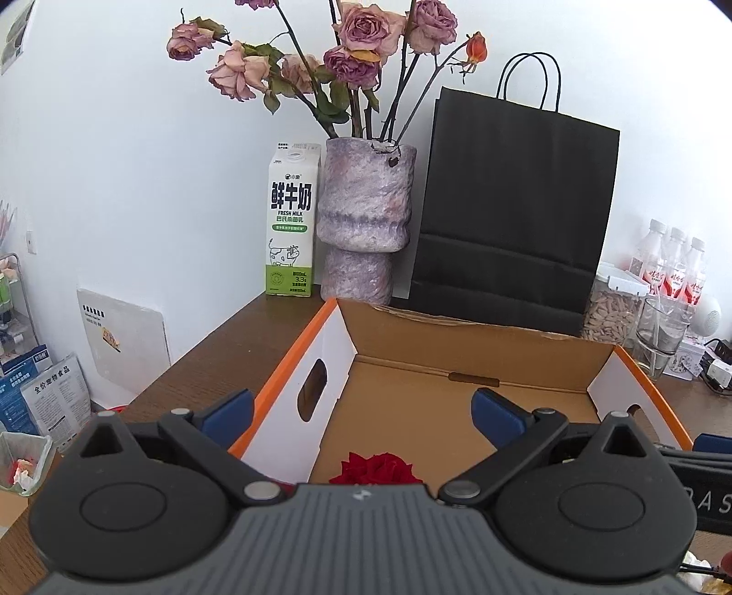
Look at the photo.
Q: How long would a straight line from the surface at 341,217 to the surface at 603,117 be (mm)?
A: 453 millimeters
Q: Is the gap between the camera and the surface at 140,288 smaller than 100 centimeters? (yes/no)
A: yes
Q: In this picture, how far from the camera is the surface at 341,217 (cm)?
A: 42.0 centimeters
